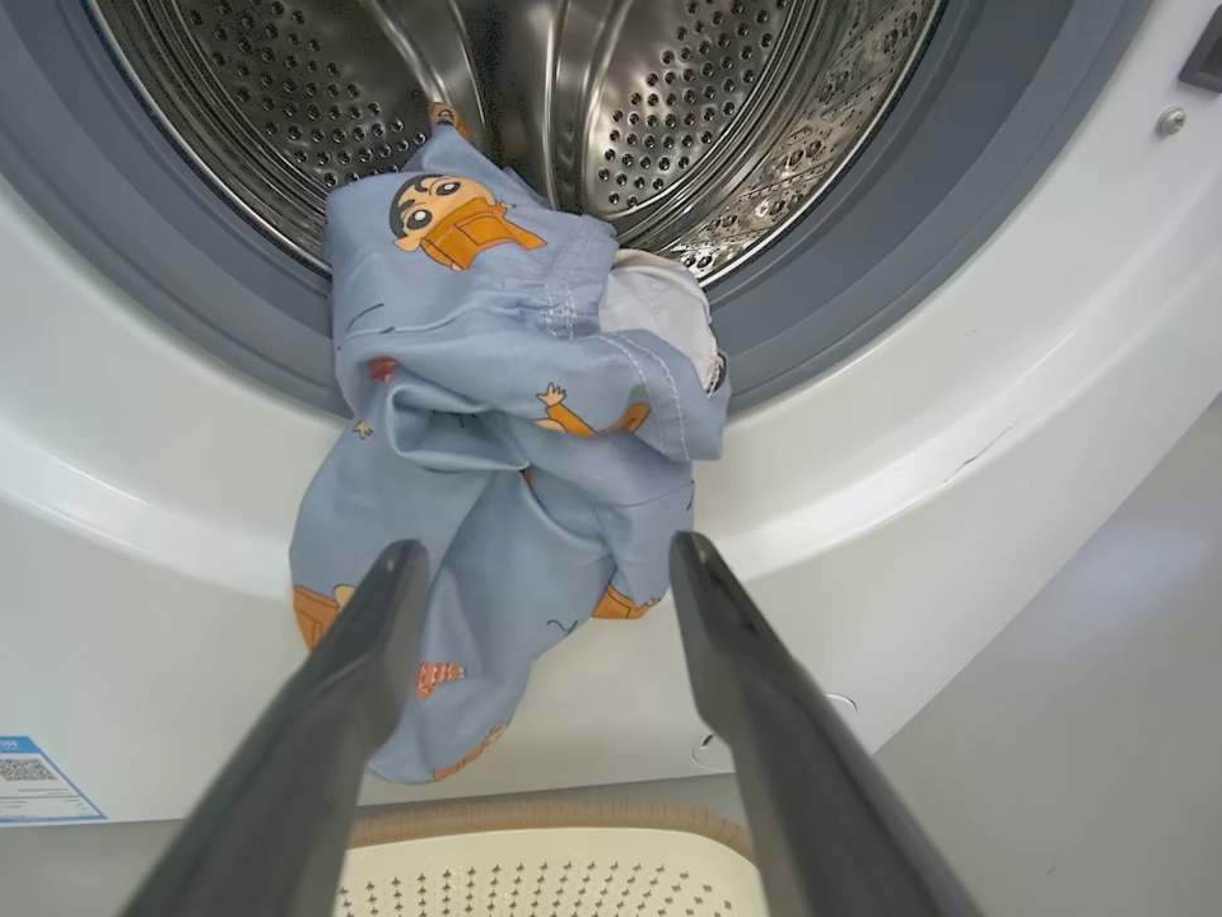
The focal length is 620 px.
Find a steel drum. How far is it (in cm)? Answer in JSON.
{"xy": [542, 77], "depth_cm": 45.6}
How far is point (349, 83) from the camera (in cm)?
46.4
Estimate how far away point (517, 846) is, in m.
0.283
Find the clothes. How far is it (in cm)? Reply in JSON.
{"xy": [504, 420], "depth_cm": 17.1}
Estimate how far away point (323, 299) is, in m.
0.233
